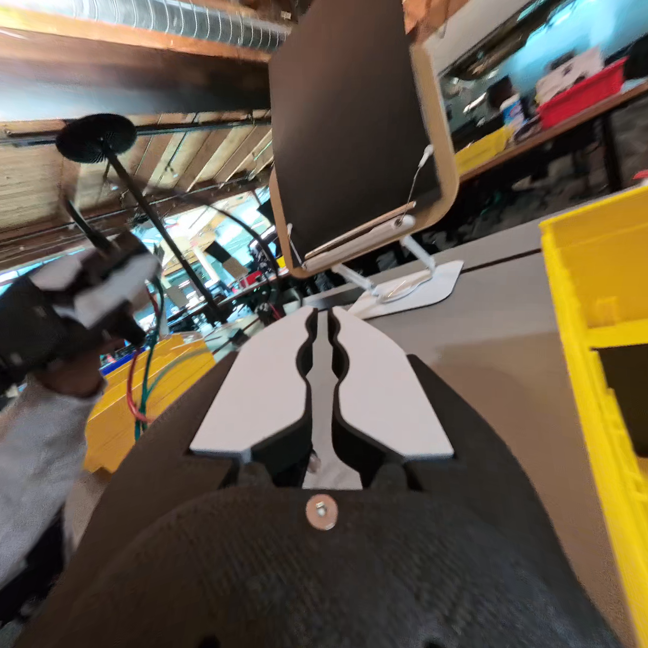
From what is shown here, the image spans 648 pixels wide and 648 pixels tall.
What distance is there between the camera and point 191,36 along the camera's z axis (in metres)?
2.142

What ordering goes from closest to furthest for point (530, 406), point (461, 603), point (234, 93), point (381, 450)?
point (461, 603), point (381, 450), point (530, 406), point (234, 93)

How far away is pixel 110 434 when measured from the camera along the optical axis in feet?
1.576

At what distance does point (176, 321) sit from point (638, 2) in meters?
8.147

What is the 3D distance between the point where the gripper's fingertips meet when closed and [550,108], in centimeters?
176.0

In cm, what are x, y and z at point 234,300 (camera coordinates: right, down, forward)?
(-110.7, -29.4, 335.9)

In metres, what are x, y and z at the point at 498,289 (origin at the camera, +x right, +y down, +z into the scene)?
(0.239, -0.047, 0.373)

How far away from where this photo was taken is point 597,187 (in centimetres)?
244.7

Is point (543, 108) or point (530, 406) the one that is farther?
point (543, 108)

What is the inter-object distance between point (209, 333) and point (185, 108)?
2.407m

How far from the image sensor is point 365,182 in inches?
16.17

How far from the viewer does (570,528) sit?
0.139 metres

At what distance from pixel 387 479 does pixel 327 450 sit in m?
0.232

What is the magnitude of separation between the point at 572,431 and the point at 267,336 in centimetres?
20.7

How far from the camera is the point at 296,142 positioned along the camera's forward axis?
502 millimetres

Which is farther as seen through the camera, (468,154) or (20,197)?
(20,197)

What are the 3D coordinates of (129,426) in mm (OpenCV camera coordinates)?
(-360, 190, 503)

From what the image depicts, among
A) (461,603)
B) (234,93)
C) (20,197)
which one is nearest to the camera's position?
(461,603)

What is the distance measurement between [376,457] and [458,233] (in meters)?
2.655

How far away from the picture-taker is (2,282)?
449.5cm

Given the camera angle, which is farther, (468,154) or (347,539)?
(468,154)

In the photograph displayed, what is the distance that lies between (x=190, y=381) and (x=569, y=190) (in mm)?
3826

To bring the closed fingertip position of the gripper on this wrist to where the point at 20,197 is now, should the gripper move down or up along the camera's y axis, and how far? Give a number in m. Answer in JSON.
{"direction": "up", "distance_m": 1.878}

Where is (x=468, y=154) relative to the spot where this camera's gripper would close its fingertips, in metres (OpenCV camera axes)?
(0.771, -0.899, 1.304)

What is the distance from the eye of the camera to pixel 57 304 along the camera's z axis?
0.826 ft

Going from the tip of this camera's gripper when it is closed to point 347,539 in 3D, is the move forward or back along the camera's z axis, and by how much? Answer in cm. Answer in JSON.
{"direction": "back", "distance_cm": 9.9}

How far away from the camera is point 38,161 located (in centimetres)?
366.1
